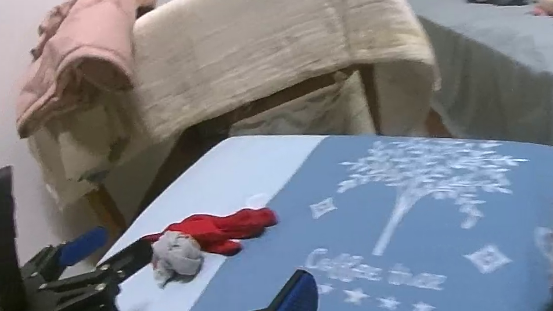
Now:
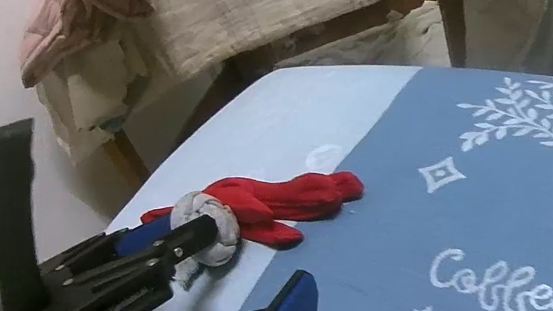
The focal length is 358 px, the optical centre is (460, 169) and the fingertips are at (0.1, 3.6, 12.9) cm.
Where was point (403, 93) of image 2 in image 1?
[310, 156]
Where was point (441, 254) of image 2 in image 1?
[314, 251]
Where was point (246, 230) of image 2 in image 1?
[206, 247]
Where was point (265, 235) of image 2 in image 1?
[219, 249]
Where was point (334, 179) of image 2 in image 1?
[259, 212]
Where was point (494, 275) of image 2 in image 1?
[339, 260]
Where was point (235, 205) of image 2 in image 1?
[200, 231]
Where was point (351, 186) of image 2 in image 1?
[269, 216]
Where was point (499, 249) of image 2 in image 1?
[345, 247]
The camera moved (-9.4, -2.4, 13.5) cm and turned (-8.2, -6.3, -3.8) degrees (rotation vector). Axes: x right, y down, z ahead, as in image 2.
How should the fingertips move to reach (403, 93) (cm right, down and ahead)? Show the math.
In image 1: (310, 156)
Lens distortion: too large to triangulate
Depth by eye ≈ 32.7 cm
Right of the camera ≈ -5.4 cm
Down from the camera ≈ -7.1 cm
From the fingertips = (right, down, depth) - fingertips = (-5.4, -7.1, 32.7) - (0.1, 3.6, 12.9) = (-5.5, -10.7, 19.8) cm
Between the fingers? no
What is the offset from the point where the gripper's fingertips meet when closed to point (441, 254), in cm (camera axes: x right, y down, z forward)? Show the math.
In image 1: (314, 251)
Lens distortion: too large to triangulate
Depth by eye ≈ 19.3 cm
Right of the camera = (x - centre x) * depth / focal length = (441 - 460) * 19.3 / 358 = -1.0 cm
Down from the camera = (y - centre y) * depth / focal length = (254 - 169) * 19.3 / 358 = 4.6 cm
From the fingertips = (right, down, depth) - fingertips = (-1.0, 4.6, 19.3) - (0.1, 3.6, 12.9) = (-1.1, 1.0, 6.4) cm
Between the fingers? no
